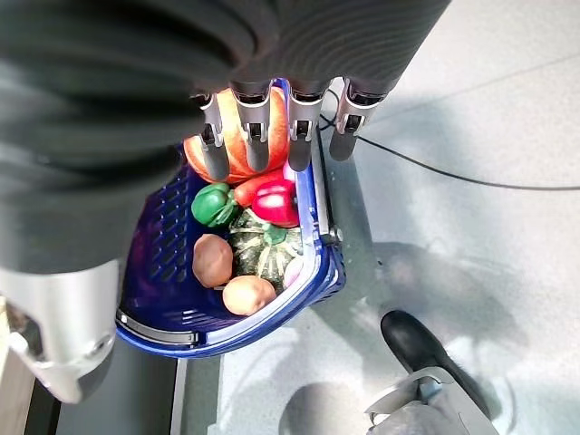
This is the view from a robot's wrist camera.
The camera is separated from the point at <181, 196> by 51.5cm.
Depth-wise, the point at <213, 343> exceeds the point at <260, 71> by 19.9cm.
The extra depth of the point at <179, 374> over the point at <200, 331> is 40.9cm.
